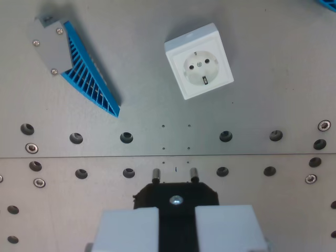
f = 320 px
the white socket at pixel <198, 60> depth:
36.5 centimetres
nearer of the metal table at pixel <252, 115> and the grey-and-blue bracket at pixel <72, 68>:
the grey-and-blue bracket
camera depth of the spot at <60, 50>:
35.2 centimetres
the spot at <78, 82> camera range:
37.8 centimetres
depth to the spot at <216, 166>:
47.3 centimetres
